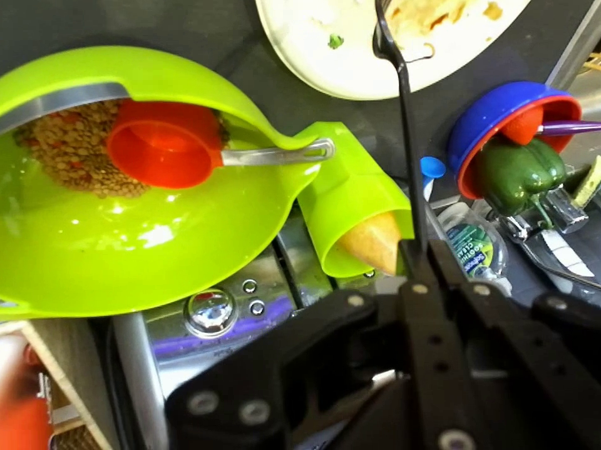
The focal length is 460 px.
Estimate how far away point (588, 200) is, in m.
0.692
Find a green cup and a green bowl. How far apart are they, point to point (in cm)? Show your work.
Green cup: at (352, 192), depth ≈ 33.1 cm
Green bowl: at (77, 255), depth ≈ 30.9 cm
Difference in the image plane ≈ 19.1 cm
Depth difference = 33.1 − 30.9 = 2.2 cm
Straight-line distance = √(difference in the image plane² + depth difference²) = √(19.1² + 2.2²) = 19.2 cm
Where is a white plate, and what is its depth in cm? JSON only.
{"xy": [344, 70], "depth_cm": 33.2}
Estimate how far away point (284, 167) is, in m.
0.299
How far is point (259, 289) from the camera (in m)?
0.366
